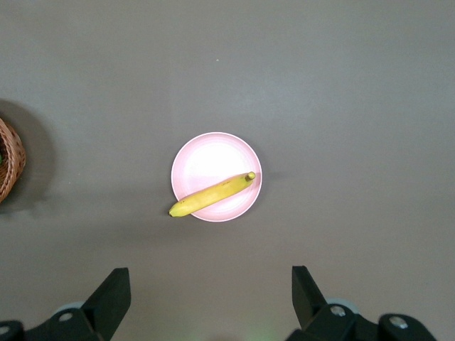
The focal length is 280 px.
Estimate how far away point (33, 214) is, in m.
0.614
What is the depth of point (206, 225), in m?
0.629
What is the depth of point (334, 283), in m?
0.656
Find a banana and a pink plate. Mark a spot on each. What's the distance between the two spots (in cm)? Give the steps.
Banana: at (223, 190), depth ~ 57.3 cm
Pink plate: at (210, 158), depth ~ 60.3 cm
Offset across the image ~ 7.4 cm
Depth offset = 60.3 - 57.3 = 3.0 cm
Distance = sqrt(offset across the image**2 + depth offset**2) = sqrt(7.4**2 + 3.0**2) = 8.0 cm
